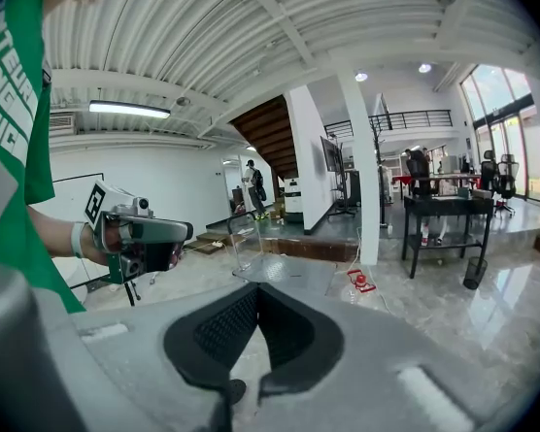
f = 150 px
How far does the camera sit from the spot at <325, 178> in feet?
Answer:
11.4
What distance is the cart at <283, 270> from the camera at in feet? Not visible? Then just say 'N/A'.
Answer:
5.4
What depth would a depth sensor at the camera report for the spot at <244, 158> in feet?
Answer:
16.1
